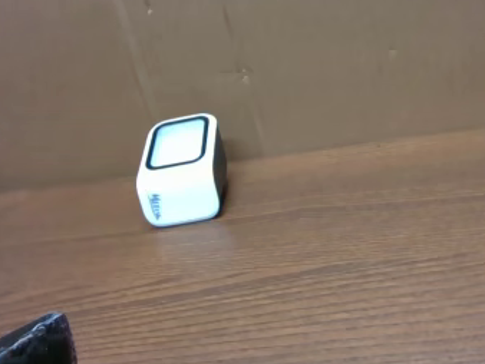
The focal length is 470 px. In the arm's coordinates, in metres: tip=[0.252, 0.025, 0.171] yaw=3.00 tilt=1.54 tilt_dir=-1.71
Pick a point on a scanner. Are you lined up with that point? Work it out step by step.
Scanner: at (182, 168)
Where the gripper would land if lowered vertically: below the picture
Error right in the picture ≈ -0.156 m
Error up in the picture ≈ 0.394 m
Picture right, in the arm's axes = (cos(yaw), sin(yaw)) = (cos(3.00), sin(3.00)) = (-0.990, 0.141)
Picture up, in the arm's axes = (-sin(yaw), cos(yaw)) = (-0.141, -0.990)
Move = error right × picture right + error up × picture up = -0.156 × (-0.990, 0.141) + 0.394 × (-0.141, -0.990) = (0.099, -0.412) m
Target = tip + move = (0.252, 0.025) + (0.099, -0.412) = (0.351, -0.387) m
Distance to move = √(0.099² + (-0.412)²) = 0.424 m
Lined up (within 0.02 m)? 0.424 ≥ 0.02, so no
